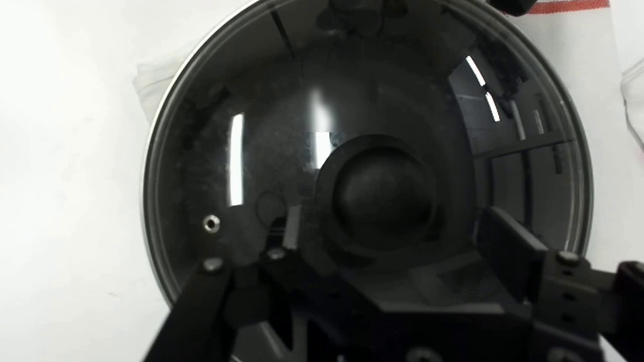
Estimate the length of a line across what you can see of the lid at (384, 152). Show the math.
Physical span ≈ 25.1 cm
Endpoints: (148, 152), (587, 152)
Span in the image = 587 − 148 = 439 px
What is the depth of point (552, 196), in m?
0.227
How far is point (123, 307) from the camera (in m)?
0.309
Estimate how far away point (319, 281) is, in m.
0.099
